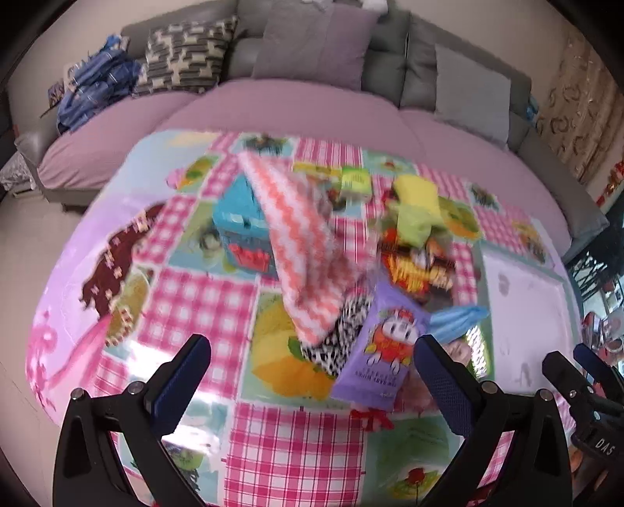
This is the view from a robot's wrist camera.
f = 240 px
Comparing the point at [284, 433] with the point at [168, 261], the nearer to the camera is the point at [284, 433].
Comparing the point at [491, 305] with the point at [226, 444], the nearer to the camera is the point at [226, 444].
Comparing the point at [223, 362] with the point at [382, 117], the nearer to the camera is the point at [223, 362].
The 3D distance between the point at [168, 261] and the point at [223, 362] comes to 12.3 centimetres.
